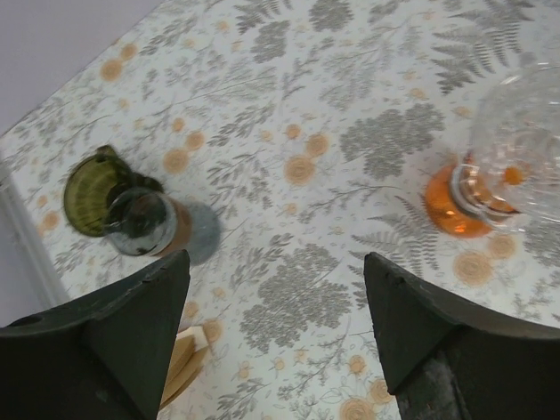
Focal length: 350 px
Which has more distance from the camera: the surface at <22, 189> or the surface at <356, 111>? The surface at <22, 189> is more distant.
Which has more distance from the camera: the surface at <485, 335> or the surface at <157, 395>? The surface at <157, 395> is more distant.
Which has more distance from the camera: the surface at <66, 327> or the surface at <376, 71>? The surface at <376, 71> is more distant.
From the camera, how far is the surface at <340, 256> in cm? A rough figure will do. About 43 cm from the camera.
I'm wondering how far the surface at <157, 395> is from the surface at <66, 327>. [cm] A rough figure will do. Approximately 6 cm.
Estimate the distance that separates the surface at <356, 111> and the surface at <485, 335>. [cm] A rough figure will do. They're about 43 cm apart.
